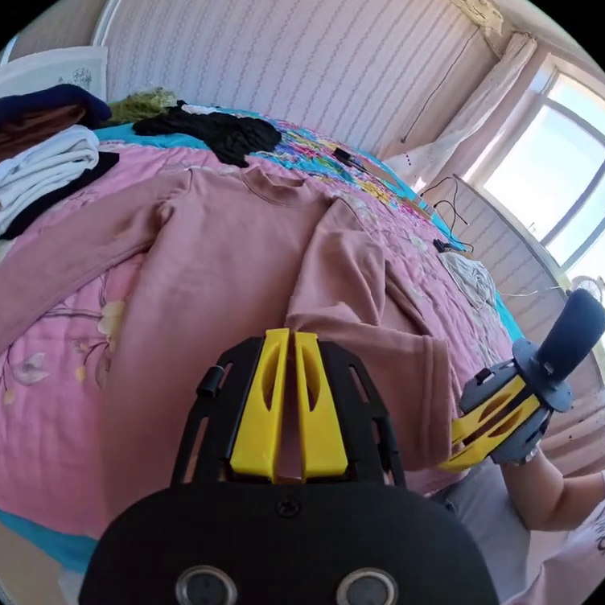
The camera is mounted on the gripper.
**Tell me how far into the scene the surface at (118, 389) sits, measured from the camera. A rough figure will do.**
16 cm

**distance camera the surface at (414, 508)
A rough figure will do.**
4 cm

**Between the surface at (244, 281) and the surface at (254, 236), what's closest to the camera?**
the surface at (244, 281)

